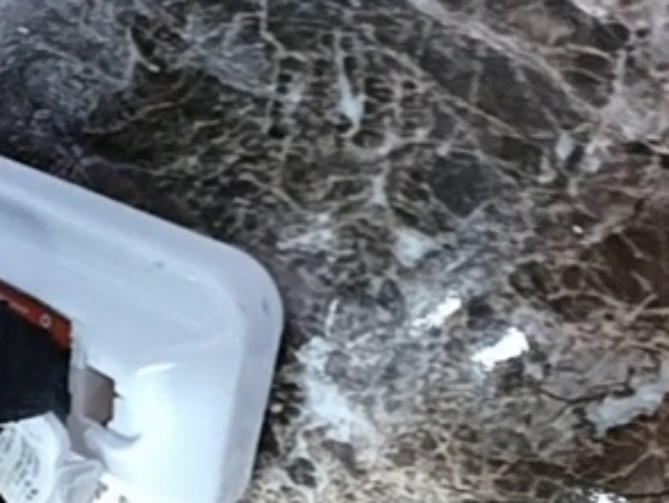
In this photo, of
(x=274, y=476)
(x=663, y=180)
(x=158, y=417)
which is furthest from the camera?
(x=274, y=476)

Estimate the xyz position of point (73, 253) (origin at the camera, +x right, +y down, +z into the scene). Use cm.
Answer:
(-3.9, 0.0, 11.3)

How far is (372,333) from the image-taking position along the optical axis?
115mm

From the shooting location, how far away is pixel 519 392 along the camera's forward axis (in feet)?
0.353

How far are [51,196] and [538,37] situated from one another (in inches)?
3.00

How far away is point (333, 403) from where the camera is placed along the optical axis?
0.400ft

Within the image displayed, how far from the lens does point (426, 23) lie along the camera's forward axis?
0.098 meters

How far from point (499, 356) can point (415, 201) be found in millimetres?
25

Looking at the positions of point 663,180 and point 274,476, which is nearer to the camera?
point 663,180

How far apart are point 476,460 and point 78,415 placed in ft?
0.201

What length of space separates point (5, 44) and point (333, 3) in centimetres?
6.6

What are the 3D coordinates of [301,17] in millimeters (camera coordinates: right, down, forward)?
(-4, -33, 105)

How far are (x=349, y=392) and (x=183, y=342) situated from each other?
28 millimetres

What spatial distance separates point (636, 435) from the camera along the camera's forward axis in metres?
0.101

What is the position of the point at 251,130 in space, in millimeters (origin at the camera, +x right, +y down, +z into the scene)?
(-12, -18, 114)

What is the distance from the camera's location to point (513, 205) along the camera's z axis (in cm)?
10.1

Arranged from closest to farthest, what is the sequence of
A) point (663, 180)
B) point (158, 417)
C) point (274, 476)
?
point (663, 180)
point (158, 417)
point (274, 476)

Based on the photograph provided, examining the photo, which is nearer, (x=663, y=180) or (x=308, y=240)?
(x=663, y=180)

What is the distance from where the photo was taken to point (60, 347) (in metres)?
0.114

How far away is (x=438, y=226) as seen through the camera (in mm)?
106

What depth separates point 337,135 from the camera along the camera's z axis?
10.9cm

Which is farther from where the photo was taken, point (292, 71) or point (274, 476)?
point (274, 476)
